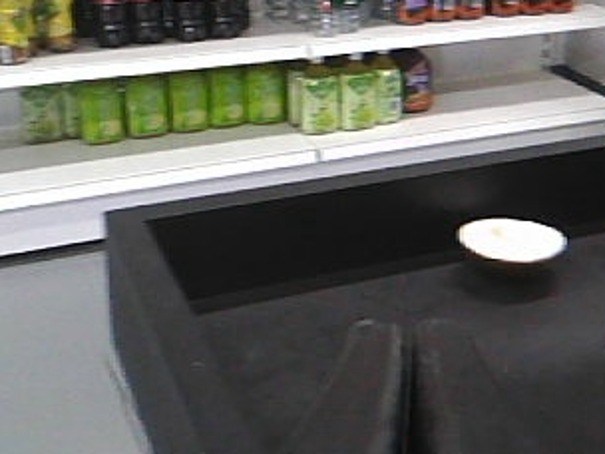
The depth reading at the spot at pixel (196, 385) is 1.7 feet.
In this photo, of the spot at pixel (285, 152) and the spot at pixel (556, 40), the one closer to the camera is the spot at pixel (285, 152).
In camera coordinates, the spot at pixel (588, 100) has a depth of 9.0 feet.
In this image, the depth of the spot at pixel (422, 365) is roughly 0.3 feet.
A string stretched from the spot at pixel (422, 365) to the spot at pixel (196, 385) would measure 1.4 feet.
